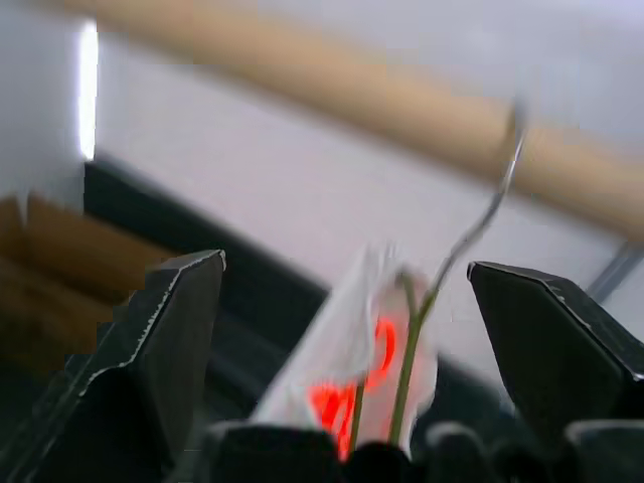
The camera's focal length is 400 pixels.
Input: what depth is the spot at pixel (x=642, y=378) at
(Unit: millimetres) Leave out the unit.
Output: 58
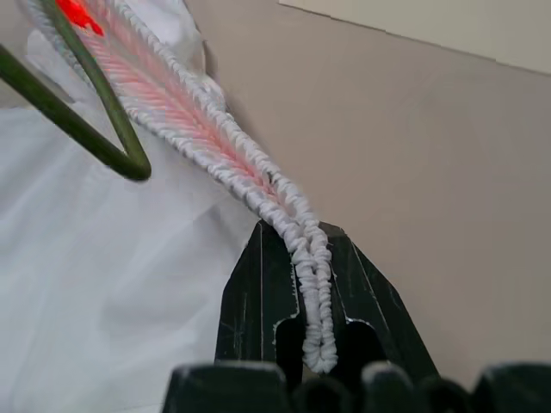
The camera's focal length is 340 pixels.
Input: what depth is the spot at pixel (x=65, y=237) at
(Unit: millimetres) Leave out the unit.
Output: 175
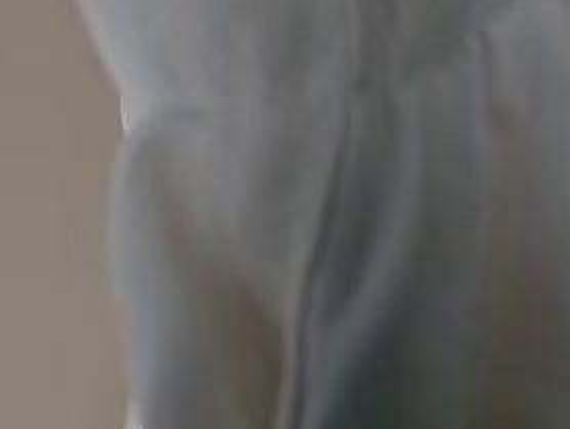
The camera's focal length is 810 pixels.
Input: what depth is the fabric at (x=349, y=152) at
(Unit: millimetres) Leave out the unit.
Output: 95
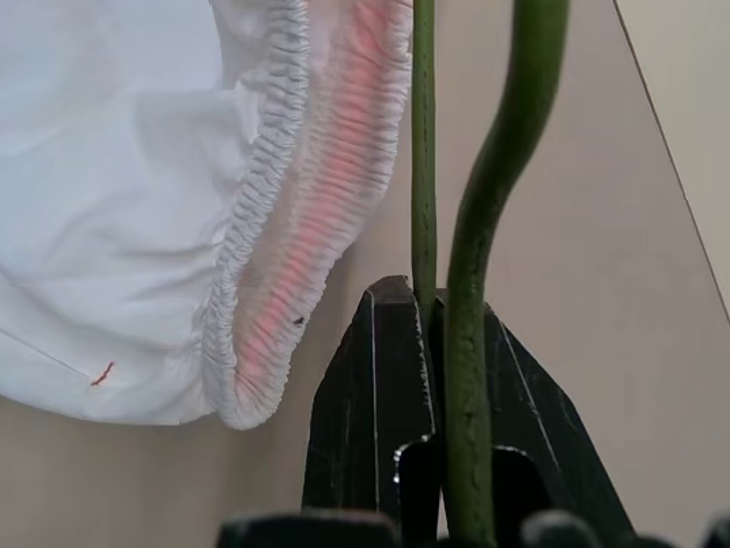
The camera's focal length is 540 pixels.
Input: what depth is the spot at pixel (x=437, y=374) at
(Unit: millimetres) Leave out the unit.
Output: 71
